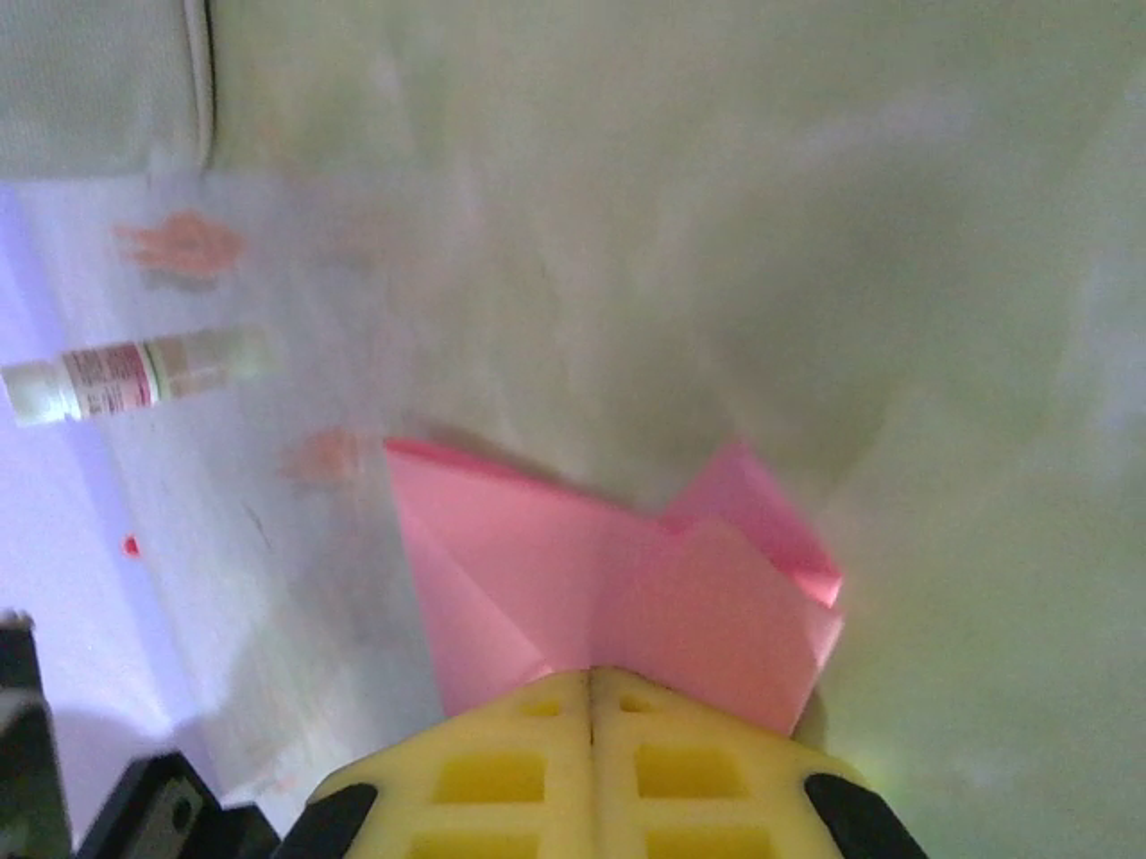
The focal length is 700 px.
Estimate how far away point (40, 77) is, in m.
0.127
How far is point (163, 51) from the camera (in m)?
0.135
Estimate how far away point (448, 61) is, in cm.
8.4
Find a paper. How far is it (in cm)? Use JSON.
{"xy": [706, 598], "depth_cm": 7.4}
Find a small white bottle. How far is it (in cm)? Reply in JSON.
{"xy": [110, 380], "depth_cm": 28.7}
